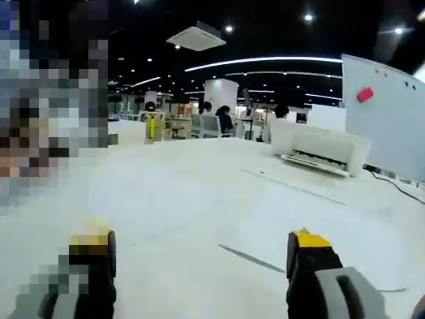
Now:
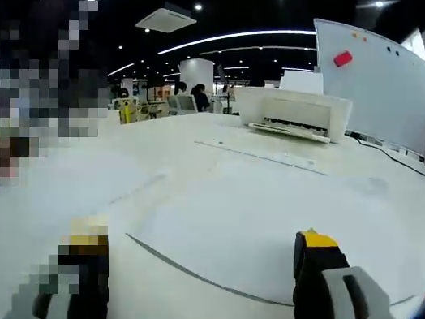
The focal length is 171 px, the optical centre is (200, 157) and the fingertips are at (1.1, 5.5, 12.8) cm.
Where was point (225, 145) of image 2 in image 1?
[256, 172]
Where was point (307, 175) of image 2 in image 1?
[327, 203]
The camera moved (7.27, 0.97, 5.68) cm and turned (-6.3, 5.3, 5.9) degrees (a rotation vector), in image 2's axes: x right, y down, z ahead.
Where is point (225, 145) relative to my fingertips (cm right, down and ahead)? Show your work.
Match in image 1: (256, 172)
Lens distortion: too large to triangulate
Estimated depth ≈ 36.6 cm
Right of the camera ≈ 5.2 cm
Down from the camera ≈ -2.4 cm
Offset = (right, down, depth) - fingertips = (5.2, -2.4, 36.6) - (1.1, 5.5, 12.8) = (4.1, -7.9, 23.8) cm
Would the fingertips close on that exact spot? no
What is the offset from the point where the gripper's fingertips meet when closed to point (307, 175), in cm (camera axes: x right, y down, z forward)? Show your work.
Match in image 1: (327, 203)
Lens distortion: too large to triangulate
Estimated depth ≈ 22.4 cm
Right of the camera ≈ 16.4 cm
Down from the camera ≈ 2.9 cm
Offset = (right, down, depth) - fingertips = (16.4, 2.9, 22.4) - (1.1, 5.5, 12.8) = (15.3, -2.6, 9.6) cm
Would the fingertips close on that exact spot? no
